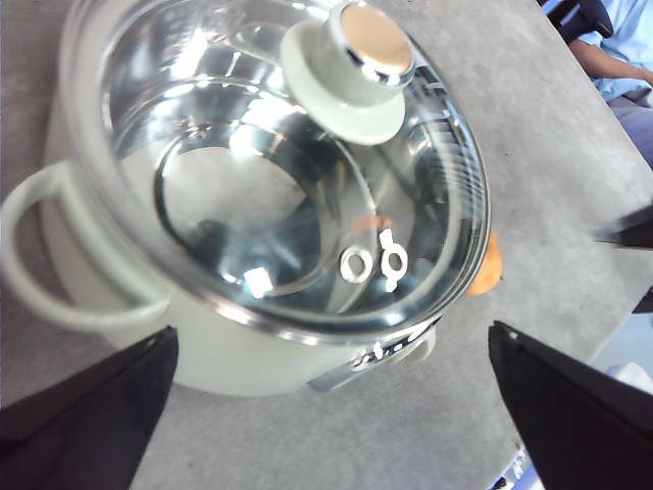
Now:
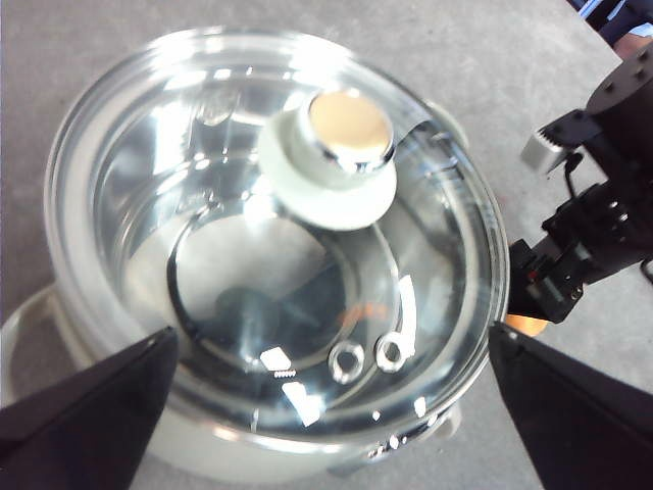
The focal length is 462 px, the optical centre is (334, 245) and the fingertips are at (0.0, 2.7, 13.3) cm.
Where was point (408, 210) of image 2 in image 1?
[388, 161]
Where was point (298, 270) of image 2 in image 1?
[278, 203]
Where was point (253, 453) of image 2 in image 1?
[257, 343]
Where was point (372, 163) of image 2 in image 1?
[392, 80]
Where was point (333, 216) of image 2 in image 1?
[346, 127]
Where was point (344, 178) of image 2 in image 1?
[364, 89]
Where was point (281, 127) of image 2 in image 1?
[304, 37]
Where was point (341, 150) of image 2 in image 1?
[367, 59]
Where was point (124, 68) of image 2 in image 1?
out of view
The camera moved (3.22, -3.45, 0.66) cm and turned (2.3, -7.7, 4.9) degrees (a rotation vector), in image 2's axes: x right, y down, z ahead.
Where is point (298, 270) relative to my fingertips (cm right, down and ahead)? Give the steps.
In image 1: (278, 203)
Lens distortion: small
Corrected for the turn = (278, 203) rotated by (-2.3, 7.7, -4.9) degrees = (338, 224)
Parallax in y = 224 − 270 = -46 px
Pixels from centre = 224 − 245 = -21 px
Depth = (focal length × move down − pixels from centre × move ahead) ÷ parallax = (462 × (-3.45) − (-21) × 0.66) ÷ (-46) = (-1593.9 − (-13.86)) ÷ (-46) = -1580.04 ÷ (-46) = 34.3 cm
Right of the camera = (x − centre x) × depth ÷ focal length = (298 − 334) × 34.3 ÷ 462 = -2.7 cm
Down from the camera = (y − centre y) × depth ÷ focal length = (270 − 245) × 34.3 ÷ 462 = 1.9 cm
Offset = (right, down, depth) − fingertips = (-2.7, 1.9, 34.3) − (0.0, 2.7, 13.3) = (-2.7, -0.8, 21.0) cm
Between the fingers? no
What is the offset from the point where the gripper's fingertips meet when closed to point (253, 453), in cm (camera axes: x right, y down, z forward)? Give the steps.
In image 1: (257, 343)
Lens distortion: small
Corrected for the turn = (257, 343) rotated by (-2.3, 7.7, -4.9) degrees = (329, 365)
Parallax in y = 365 − 453 = -88 px
Pixels from centre = 365 − 245 = 120 px
Depth = (focal length × move down − pixels from centre × move ahead) ÷ parallax = (462 × (-3.45) − 120 × 0.66) ÷ (-88) = (-1593.9 − 79.2) ÷ (-88) = -1673.1 ÷ (-88) = 19.0 cm
Right of the camera = (x − centre x) × depth ÷ focal length = (253 − 334) × 19.0 ÷ 462 = -3.3 cm
Down from the camera = (y − centre y) × depth ÷ focal length = (453 − 245) × 19.0 ÷ 462 = 8.6 cm
Offset = (right, down, depth) − fingertips = (-3.3, 8.6, 19.0) − (0.0, 2.7, 13.3) = (-3.3, 5.9, 5.7) cm
Between the fingers? no
